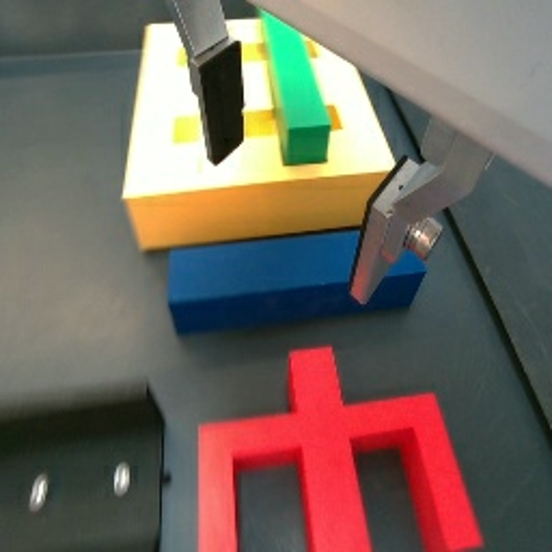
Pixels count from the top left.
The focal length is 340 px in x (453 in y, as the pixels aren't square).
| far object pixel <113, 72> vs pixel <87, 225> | Pixel <113, 72> |
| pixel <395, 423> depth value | 212mm |
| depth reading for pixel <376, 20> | 64mm |
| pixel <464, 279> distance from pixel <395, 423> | 150mm |
